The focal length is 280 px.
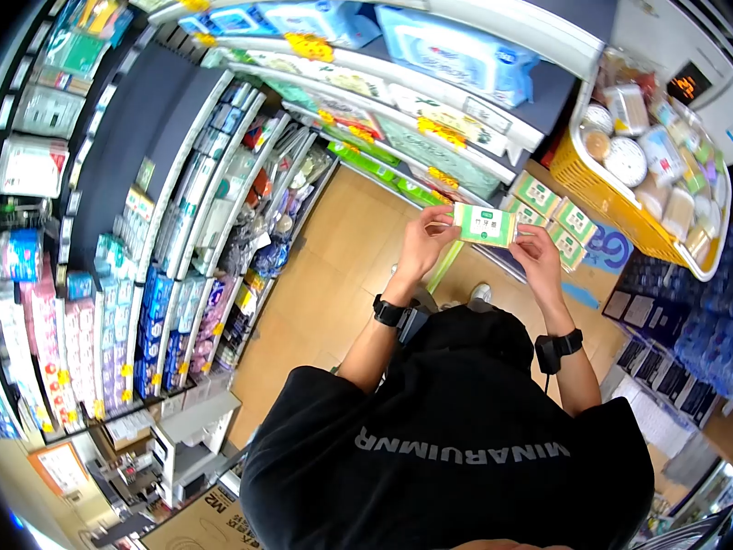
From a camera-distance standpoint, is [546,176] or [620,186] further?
[546,176]

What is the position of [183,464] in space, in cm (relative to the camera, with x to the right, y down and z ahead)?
(-169.4, 172.6, 174.8)

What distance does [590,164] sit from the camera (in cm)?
29.4

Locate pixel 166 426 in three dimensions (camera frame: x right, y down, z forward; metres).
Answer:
(-1.482, 1.104, 1.471)

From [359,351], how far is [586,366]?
399 millimetres

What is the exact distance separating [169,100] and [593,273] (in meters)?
1.58

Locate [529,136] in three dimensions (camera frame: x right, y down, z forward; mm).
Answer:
(194, -168, 271)

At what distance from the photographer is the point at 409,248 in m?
0.46

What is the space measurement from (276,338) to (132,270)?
3.837 ft

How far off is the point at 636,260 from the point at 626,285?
17.4 centimetres

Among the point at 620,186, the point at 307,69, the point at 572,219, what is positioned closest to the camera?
the point at 620,186

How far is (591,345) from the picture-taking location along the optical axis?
1283 mm

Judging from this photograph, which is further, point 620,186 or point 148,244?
point 148,244

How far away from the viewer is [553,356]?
0.38 meters

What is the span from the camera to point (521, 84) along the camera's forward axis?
0.761ft

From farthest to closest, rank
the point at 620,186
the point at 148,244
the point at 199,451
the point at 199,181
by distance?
the point at 199,451
the point at 199,181
the point at 148,244
the point at 620,186

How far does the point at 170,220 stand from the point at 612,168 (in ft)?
4.85

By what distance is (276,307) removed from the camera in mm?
1842

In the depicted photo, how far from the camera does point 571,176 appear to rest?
1.395 feet

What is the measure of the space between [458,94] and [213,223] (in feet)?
3.86

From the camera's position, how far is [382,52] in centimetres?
29.6

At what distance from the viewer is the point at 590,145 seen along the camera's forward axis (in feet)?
0.90

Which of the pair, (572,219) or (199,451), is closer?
(572,219)
